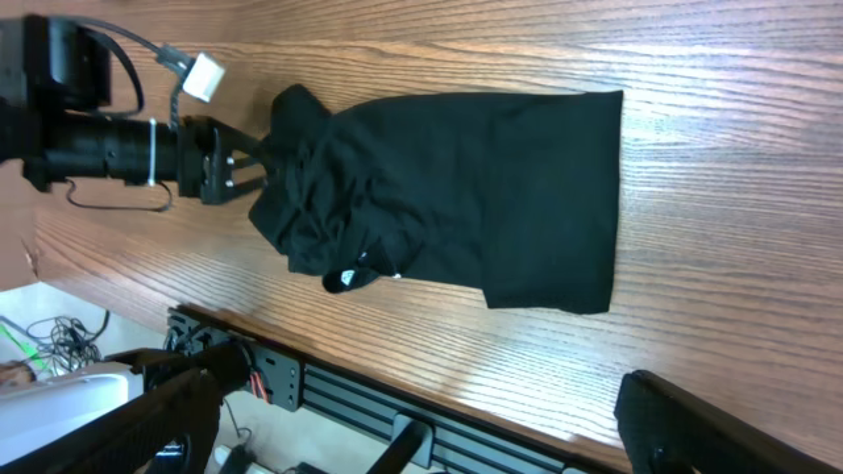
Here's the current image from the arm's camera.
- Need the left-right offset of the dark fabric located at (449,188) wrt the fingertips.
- Probably 2.8 cm to the right.
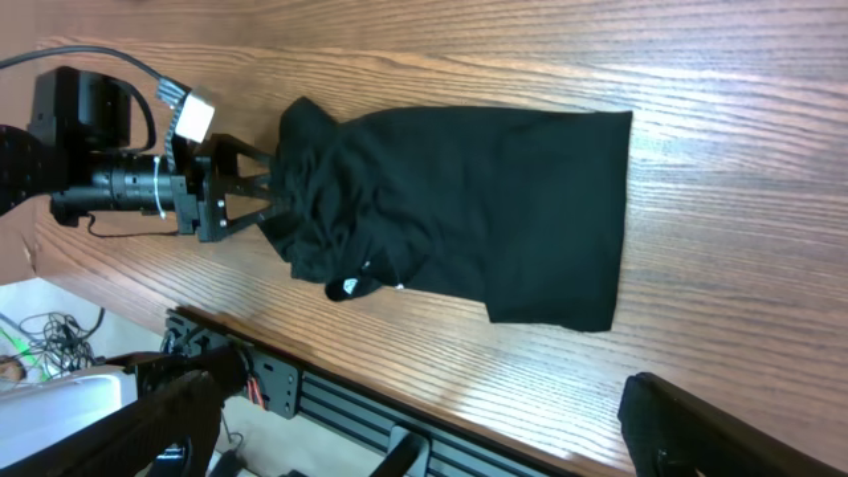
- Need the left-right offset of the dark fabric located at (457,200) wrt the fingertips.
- Probably 3.3 cm to the right.
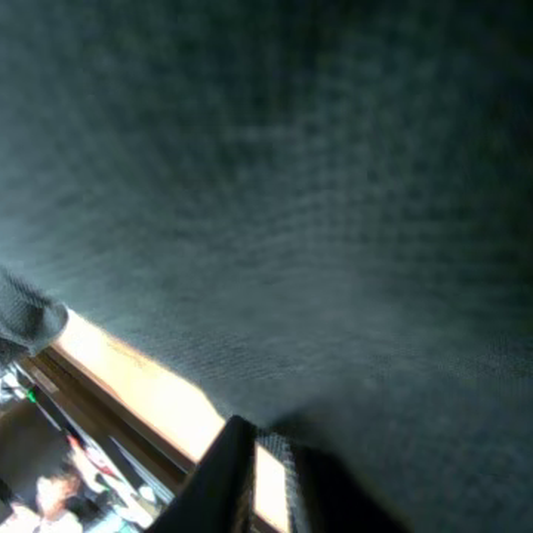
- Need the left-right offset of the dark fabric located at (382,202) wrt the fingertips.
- Probably 1.3 cm to the right.
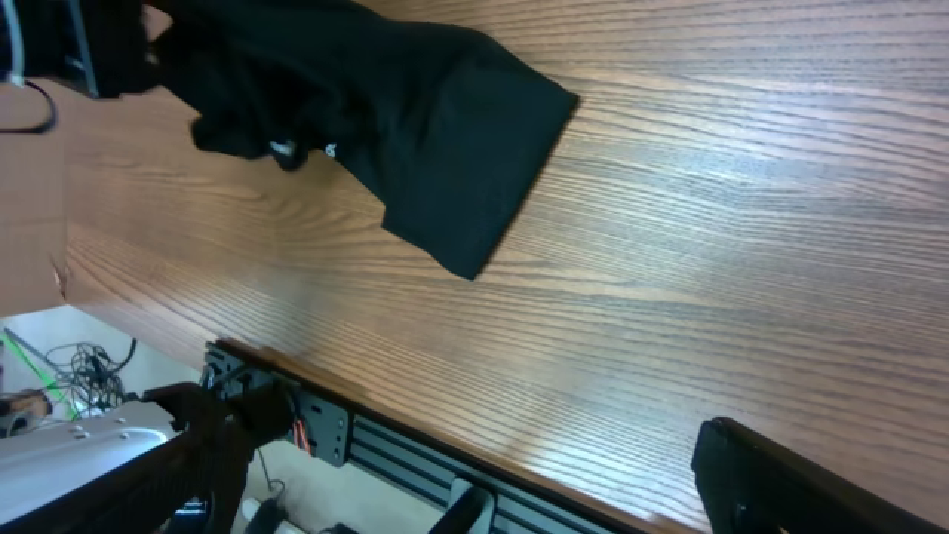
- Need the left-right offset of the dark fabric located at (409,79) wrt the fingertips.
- Probably 5.7 cm to the left.
